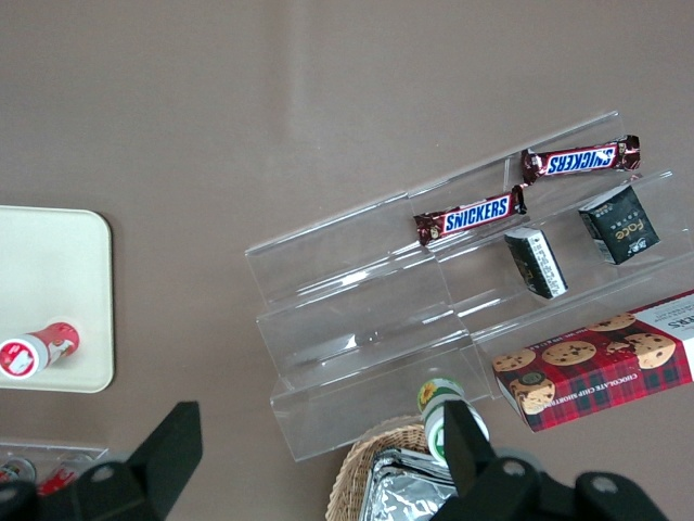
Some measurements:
Operator: In this picture, how far from the camera is pixel <358, 94>? (in centimetres)
Robot: 56.1 centimeters or so.
Operator: In this picture, how far from the camera is pixel <219, 500>? (in centimetres)
Robot: 63.3 centimeters or so.
Operator: In this picture, how far from the camera is pixel <253, 424>? (in centimetres)
Robot: 62.1 centimeters or so.
